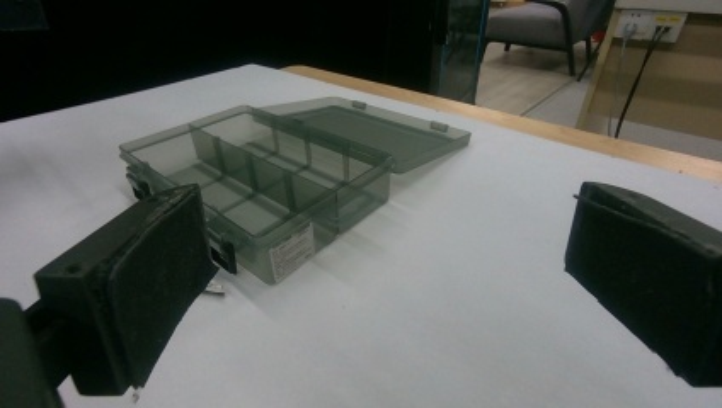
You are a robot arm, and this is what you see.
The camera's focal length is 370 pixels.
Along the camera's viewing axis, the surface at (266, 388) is 177 mm out.
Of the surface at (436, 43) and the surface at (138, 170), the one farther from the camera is the surface at (436, 43).
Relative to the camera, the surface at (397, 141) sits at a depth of 395 mm.
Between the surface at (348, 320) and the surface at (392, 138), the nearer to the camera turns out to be the surface at (348, 320).
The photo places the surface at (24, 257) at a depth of 259 mm.
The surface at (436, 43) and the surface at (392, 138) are 1275 mm apart.
